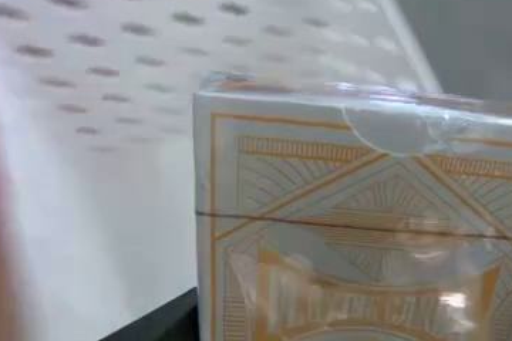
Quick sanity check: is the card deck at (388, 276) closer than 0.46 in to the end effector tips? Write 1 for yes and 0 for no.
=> 0
